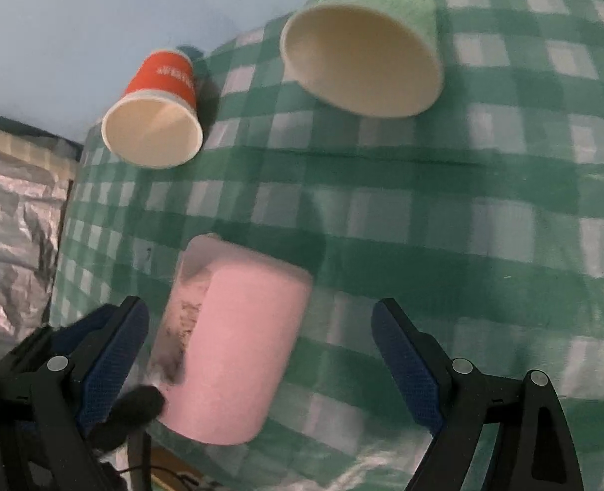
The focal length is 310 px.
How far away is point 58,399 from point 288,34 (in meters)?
0.170

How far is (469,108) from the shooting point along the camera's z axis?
147mm

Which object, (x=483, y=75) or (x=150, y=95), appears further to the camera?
(x=150, y=95)

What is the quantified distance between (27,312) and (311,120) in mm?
670

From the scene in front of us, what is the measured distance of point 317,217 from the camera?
0.610 feet

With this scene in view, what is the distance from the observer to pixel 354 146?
18.1 cm

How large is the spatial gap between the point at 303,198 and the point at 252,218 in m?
0.041

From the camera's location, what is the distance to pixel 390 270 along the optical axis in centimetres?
16.0

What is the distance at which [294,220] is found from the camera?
0.194 metres

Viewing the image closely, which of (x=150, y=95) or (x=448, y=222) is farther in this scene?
(x=150, y=95)

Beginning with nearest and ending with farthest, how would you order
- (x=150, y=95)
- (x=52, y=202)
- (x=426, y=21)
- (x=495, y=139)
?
(x=426, y=21) < (x=495, y=139) < (x=150, y=95) < (x=52, y=202)

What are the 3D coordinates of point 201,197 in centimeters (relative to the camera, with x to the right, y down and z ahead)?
(-8.2, -3.9, 23.9)

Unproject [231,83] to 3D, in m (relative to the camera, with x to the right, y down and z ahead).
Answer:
(-0.061, -0.147, 0.248)

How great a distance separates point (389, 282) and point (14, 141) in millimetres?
676

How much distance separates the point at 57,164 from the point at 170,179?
41.9cm

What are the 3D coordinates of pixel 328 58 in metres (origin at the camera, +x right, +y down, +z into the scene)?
(0.018, -0.105, 0.152)

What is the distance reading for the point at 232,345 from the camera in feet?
0.395

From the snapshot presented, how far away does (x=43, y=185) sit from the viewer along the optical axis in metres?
0.483

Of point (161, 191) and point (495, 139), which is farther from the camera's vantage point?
point (161, 191)

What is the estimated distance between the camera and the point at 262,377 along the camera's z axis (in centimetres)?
12.8

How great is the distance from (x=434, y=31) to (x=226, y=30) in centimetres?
22.7

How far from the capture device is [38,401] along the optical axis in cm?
4.5

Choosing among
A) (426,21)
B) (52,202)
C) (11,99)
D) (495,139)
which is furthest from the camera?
(52,202)
